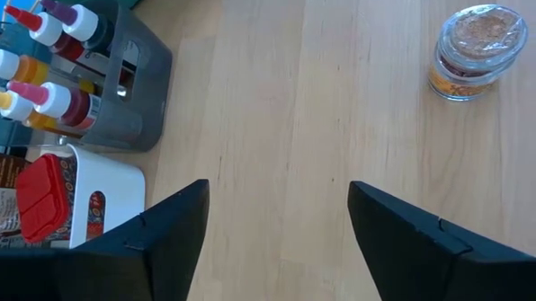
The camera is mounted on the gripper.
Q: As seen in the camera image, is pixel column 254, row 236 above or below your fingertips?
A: Below.
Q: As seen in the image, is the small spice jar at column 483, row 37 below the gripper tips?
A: No.
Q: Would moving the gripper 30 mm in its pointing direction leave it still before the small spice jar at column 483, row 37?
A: Yes.
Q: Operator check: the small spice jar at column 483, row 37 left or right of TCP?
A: Right.
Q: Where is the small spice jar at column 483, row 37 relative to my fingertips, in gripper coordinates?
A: 115 mm right; 56 mm up; 70 mm forward.
